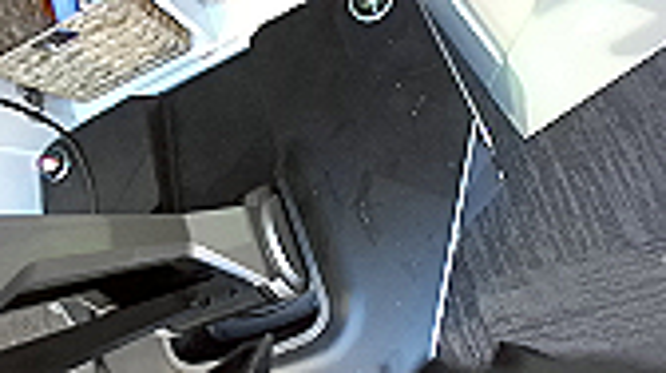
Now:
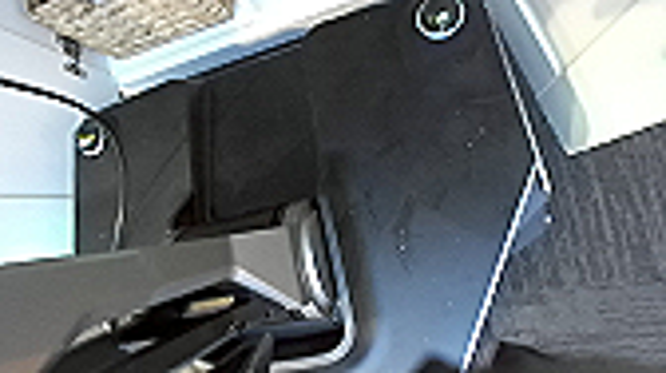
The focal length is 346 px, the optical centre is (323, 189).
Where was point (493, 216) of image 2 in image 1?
[444, 175]
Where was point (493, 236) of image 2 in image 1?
[446, 195]
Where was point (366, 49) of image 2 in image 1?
[308, 41]
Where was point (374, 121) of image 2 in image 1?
[323, 105]
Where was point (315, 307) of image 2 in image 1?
[284, 284]
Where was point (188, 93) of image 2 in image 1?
[147, 107]
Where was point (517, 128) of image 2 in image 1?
[454, 92]
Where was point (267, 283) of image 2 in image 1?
[230, 259]
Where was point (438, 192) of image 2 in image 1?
[390, 161]
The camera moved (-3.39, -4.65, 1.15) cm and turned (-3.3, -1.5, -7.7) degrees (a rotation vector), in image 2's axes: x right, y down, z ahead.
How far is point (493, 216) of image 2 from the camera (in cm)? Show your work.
Same point in image 1: (444, 175)
Lens distortion: small
Corrected for the turn = (444, 175) rotated by (3.3, 1.5, 7.7) degrees = (457, 172)
Parallax in y = 172 - 216 = -44 px
Pixels from centre = 172 - 189 = -17 px
Depth = (focal length × move down - pixels from centre × move ahead) / parallax = (346 × (-4.65) - (-17) × 1.15) / (-44) = (-1608.9 - (-19.55)) / (-44) = -1589.35 / (-44) = 36.1 cm
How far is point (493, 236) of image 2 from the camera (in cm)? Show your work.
Same point in image 1: (446, 195)
Lens distortion: small
Corrected for the turn = (446, 195) rotated by (3.3, 1.5, 7.7) degrees = (456, 192)
Parallax in y = 192 - 236 = -44 px
Pixels from centre = 192 - 189 = 3 px
Depth = (focal length × move down - pixels from centre × move ahead) / parallax = (346 × (-4.65) - 3 × 1.15) / (-44) = (-1608.9 - 3.45) / (-44) = -1612.35 / (-44) = 36.6 cm
